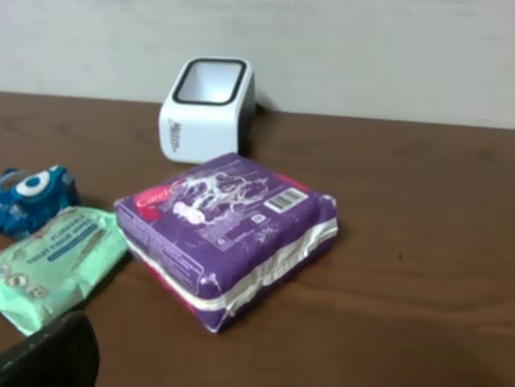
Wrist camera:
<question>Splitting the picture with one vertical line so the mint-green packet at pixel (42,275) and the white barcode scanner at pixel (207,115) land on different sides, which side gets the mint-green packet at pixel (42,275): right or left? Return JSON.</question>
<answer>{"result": "left"}</answer>
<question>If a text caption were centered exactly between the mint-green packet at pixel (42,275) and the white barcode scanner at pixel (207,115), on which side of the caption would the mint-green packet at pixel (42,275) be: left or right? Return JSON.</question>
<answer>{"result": "left"}</answer>
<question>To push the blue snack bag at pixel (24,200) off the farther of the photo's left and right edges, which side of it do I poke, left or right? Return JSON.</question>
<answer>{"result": "left"}</answer>
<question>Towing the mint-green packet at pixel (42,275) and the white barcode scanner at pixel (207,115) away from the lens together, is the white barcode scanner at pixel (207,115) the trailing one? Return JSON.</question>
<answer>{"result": "no"}</answer>
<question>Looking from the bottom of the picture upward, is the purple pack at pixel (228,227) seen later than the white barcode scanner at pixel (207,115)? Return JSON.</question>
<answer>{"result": "no"}</answer>
